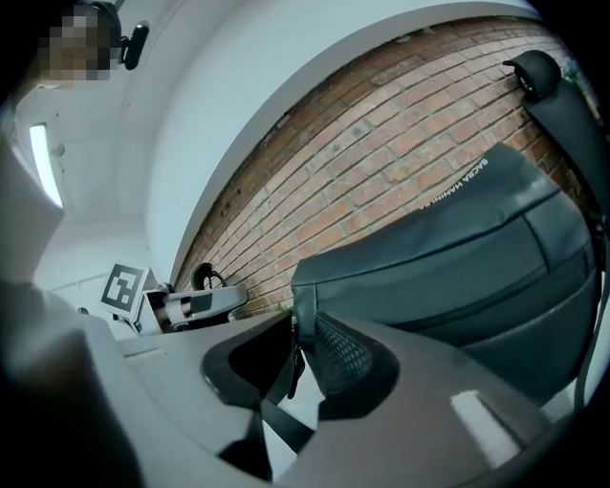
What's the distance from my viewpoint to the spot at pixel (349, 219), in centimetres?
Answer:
42.5
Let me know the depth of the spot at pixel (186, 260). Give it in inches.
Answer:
44.6
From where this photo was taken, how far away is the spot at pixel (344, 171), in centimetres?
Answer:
40.2
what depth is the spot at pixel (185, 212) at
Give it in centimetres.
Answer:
65.9
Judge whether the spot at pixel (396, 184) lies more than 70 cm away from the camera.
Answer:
no
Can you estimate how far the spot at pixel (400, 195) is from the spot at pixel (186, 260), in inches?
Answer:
63.4
